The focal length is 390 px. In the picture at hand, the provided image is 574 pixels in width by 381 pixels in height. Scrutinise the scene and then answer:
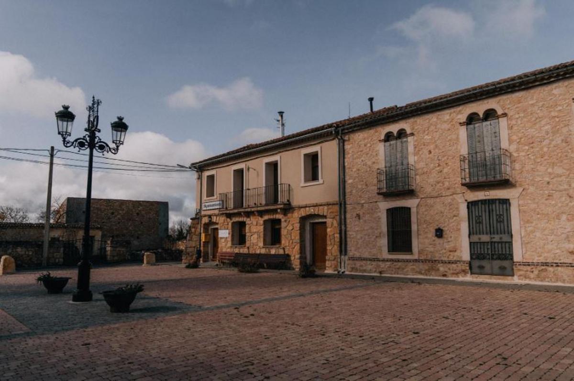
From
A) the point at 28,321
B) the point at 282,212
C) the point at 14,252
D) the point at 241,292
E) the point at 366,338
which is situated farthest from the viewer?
the point at 14,252

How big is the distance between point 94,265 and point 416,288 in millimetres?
20399

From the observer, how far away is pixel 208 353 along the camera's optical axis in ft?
16.2

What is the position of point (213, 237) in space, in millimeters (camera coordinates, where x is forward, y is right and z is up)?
(22953, -4279, -2760)

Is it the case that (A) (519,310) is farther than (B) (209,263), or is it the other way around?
(B) (209,263)

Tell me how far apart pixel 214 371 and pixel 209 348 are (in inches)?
36.8

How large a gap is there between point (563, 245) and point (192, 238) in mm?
18225

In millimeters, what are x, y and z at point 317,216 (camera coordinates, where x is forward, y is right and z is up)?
(17188, 1325, -1127)

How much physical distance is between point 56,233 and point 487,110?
27.3 metres

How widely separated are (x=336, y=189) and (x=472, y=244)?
5.70 meters

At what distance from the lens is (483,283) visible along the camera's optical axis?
11516mm

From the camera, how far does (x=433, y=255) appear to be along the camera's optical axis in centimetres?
1333

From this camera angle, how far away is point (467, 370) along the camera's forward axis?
4.19 metres

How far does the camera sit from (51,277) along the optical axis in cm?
1069

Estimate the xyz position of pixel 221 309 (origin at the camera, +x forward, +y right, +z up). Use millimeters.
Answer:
(8047, -1344, -2423)

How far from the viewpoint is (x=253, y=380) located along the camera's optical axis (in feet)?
13.0

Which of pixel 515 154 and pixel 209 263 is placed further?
pixel 209 263

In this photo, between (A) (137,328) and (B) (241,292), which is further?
(B) (241,292)

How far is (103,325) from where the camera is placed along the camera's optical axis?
6.53 metres

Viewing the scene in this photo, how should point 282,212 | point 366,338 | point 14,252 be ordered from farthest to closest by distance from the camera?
point 14,252, point 282,212, point 366,338

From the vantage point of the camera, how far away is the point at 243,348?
5141 mm

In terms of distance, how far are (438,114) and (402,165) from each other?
2121 mm

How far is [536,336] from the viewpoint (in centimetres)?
554
